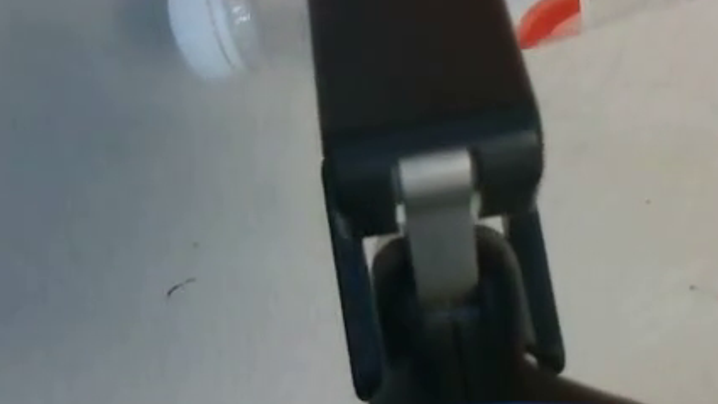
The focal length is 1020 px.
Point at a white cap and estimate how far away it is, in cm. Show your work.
Pixel: (200, 19)
Endpoints: (175, 37), (230, 21)
Apparent size = sqrt((230 - 175)**2 + (37 - 21)**2) = 57 px
True size ~ 1.8 cm
Distance = focal length * true size / apparent size = 1020 * 1.8 / 57 = 32.2 cm
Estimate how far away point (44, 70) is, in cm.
37.3
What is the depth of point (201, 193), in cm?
41.2
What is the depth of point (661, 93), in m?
0.387
